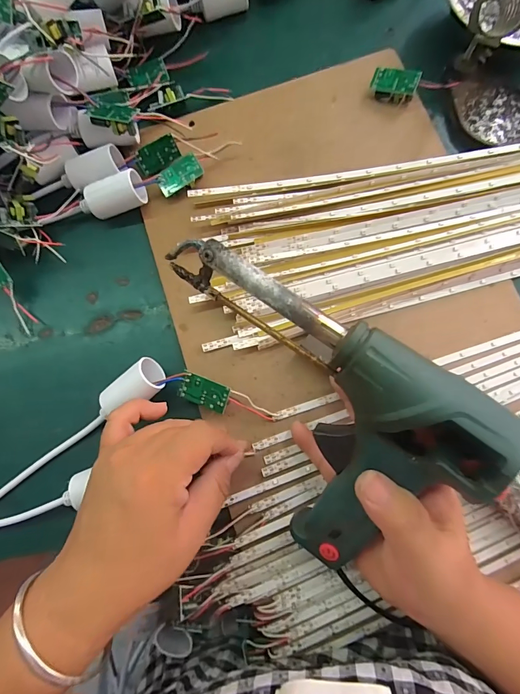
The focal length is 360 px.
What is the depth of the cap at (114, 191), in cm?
29.7
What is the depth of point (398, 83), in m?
0.304
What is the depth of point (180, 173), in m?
0.298
